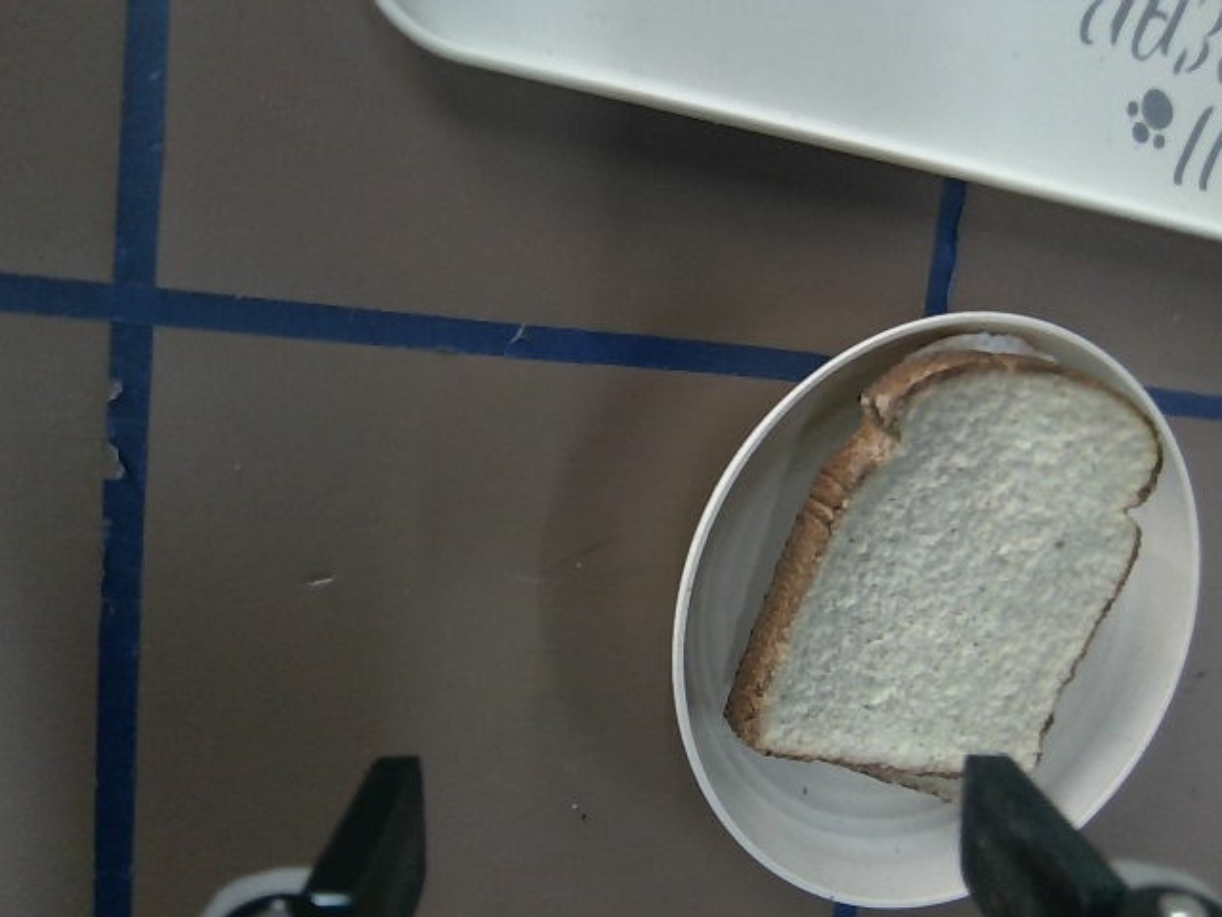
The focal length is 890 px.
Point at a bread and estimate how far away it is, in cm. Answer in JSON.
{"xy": [961, 553], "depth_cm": 26.4}
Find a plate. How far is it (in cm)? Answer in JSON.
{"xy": [854, 839], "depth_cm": 30.5}
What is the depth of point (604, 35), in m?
0.249
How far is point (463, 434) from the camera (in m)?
0.257
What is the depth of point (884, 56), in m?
0.275
